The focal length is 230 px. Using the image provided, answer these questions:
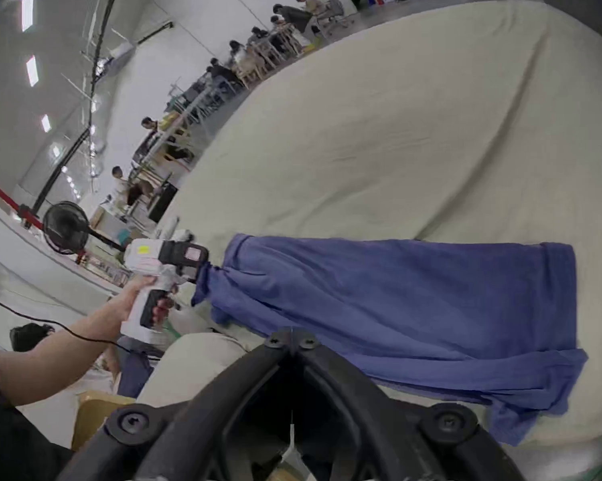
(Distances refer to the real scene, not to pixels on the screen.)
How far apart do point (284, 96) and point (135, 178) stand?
418.3 centimetres

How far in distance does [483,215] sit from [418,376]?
0.191 m

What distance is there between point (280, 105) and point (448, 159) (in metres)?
0.762

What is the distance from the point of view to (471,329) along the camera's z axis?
173 millimetres

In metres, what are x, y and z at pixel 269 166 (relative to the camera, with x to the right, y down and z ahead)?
(-0.083, -0.196, 0.578)

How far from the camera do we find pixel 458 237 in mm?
223

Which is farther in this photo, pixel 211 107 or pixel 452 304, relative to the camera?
pixel 211 107

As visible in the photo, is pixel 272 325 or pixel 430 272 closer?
pixel 430 272

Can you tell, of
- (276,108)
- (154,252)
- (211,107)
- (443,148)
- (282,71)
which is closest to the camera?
(443,148)

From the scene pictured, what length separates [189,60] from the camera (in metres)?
6.374

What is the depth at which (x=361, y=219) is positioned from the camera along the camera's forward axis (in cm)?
32.1

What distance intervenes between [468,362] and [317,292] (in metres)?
0.188

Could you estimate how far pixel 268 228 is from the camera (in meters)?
0.443

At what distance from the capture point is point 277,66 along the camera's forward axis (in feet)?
14.537

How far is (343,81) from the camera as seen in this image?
60.6cm

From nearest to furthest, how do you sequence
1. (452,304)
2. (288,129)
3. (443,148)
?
1. (452,304)
2. (443,148)
3. (288,129)

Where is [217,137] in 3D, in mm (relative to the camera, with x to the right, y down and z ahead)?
(-484, -603, 1186)

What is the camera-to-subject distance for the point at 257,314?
30.0 centimetres

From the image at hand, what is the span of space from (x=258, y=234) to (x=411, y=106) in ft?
1.336

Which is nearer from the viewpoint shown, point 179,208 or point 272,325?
point 272,325

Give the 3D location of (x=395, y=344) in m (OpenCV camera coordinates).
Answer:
(0.098, 0.107, 0.207)

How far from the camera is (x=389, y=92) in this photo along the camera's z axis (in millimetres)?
433

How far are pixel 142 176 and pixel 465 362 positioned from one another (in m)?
4.923
